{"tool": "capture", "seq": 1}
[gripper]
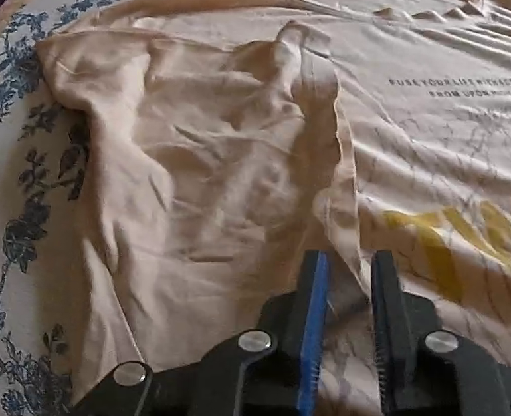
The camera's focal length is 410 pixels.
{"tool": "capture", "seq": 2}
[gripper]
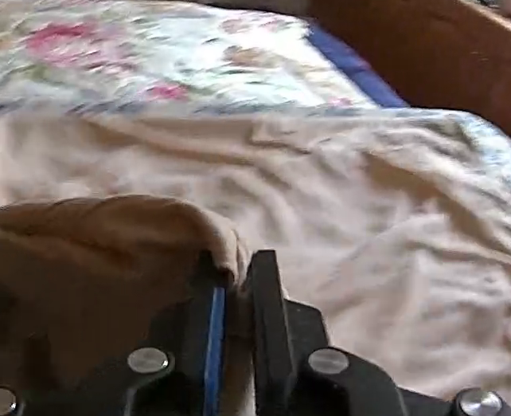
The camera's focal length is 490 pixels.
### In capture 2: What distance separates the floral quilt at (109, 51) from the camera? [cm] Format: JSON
{"answer_cm": 108.6}

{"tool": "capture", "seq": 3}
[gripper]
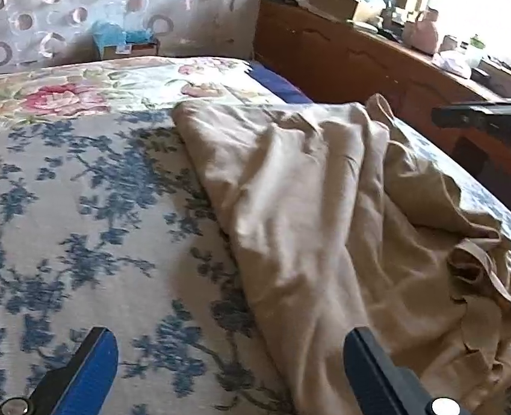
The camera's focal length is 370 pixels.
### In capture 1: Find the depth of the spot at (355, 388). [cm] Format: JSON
{"answer_cm": 12.0}

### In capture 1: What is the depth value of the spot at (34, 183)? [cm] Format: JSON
{"answer_cm": 17.6}

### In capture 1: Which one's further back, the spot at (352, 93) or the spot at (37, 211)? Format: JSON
{"answer": "spot at (352, 93)"}

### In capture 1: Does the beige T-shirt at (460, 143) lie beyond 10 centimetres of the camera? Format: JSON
{"answer": true}

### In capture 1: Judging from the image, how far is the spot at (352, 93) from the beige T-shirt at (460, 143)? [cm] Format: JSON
{"answer_cm": 6.4}

